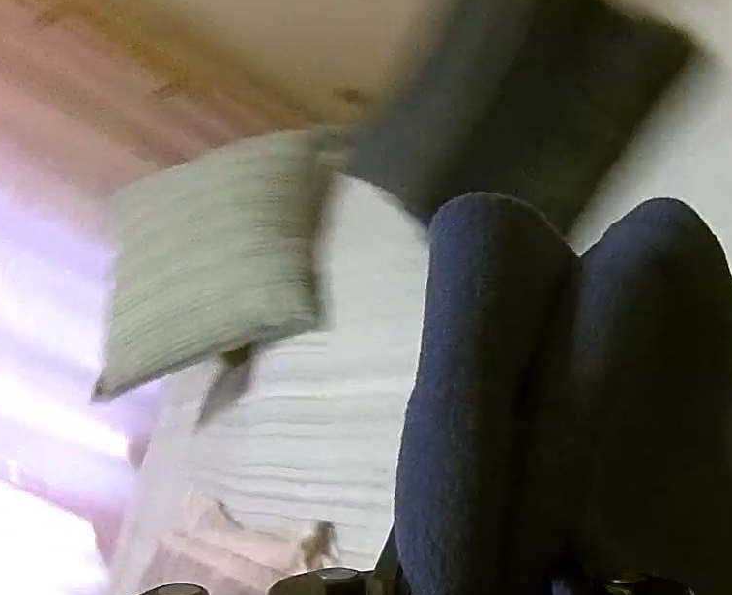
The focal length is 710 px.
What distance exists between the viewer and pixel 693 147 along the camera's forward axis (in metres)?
0.578

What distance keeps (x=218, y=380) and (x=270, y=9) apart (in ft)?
4.016

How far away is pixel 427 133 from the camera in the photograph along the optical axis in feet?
2.168

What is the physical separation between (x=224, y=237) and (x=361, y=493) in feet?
1.473

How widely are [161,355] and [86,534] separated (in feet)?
2.950

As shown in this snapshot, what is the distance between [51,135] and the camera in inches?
68.87

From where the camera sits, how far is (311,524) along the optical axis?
0.762 metres

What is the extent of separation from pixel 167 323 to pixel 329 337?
0.259m

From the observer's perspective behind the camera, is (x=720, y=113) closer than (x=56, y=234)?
Yes

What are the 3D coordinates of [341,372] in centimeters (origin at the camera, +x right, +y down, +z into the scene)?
(-2.9, 8.9, 85.7)

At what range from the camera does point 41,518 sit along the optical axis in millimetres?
1586

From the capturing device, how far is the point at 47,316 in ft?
5.530

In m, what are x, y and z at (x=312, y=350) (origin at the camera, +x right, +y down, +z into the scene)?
(-0.069, 0.068, 0.934)

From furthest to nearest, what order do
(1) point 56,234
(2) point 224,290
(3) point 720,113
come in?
1. (1) point 56,234
2. (2) point 224,290
3. (3) point 720,113

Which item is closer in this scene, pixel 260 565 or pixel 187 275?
pixel 260 565

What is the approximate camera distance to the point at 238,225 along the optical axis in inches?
39.87

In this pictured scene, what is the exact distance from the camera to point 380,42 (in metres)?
1.983

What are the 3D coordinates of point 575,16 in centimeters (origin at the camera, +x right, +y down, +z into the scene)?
(18.5, -26.5, 61.8)

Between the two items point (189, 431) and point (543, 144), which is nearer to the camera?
point (543, 144)

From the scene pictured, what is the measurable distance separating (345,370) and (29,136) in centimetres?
131.8

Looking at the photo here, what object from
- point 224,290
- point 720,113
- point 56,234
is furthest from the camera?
point 56,234

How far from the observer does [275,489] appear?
865mm

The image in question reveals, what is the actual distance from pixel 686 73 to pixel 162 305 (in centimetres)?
75.4
